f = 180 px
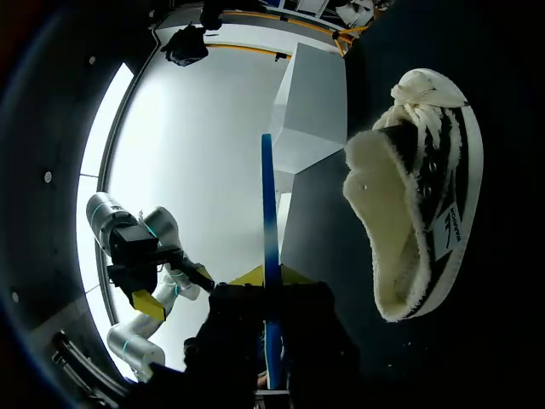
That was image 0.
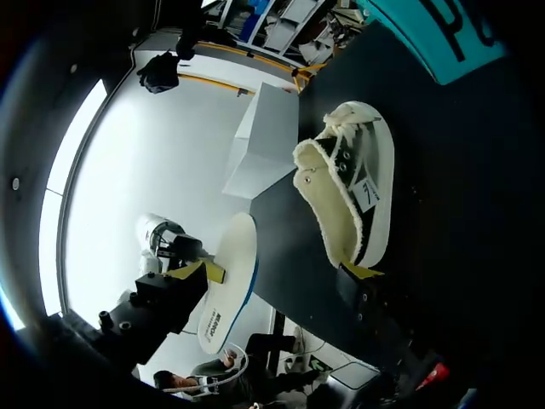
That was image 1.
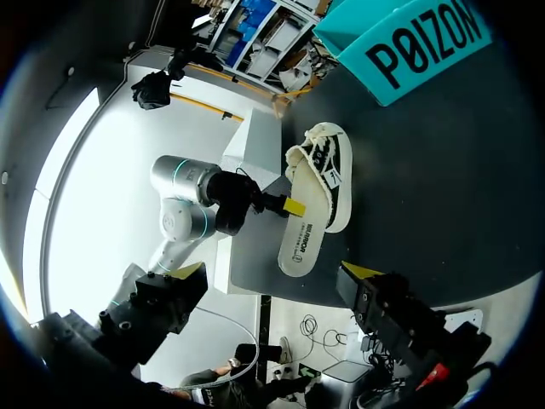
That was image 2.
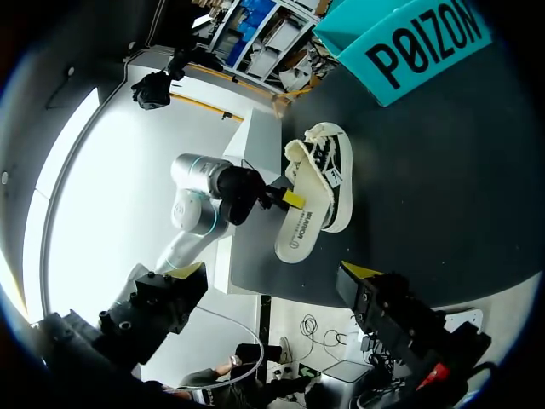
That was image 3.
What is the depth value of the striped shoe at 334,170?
319 millimeters.
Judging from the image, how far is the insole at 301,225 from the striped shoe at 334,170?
122 millimeters.
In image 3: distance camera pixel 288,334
1324 millimeters.
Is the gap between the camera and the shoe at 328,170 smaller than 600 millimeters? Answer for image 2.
Yes.
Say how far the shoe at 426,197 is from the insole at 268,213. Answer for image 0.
100 millimeters.
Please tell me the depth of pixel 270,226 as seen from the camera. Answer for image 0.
111 millimeters.
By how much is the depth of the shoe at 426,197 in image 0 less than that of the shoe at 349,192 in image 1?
103 millimeters.
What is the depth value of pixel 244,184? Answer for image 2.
321 millimeters.
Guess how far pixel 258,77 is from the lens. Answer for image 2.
2054 millimeters.
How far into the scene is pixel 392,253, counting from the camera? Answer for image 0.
135 millimeters.
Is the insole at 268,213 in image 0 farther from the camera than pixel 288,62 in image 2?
No.
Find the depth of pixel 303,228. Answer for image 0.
526 millimeters.
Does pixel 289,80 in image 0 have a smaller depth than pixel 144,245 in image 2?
Yes.
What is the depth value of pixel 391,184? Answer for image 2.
255 millimeters.
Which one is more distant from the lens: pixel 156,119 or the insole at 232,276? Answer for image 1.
Pixel 156,119.
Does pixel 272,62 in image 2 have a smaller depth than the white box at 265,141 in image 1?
No.
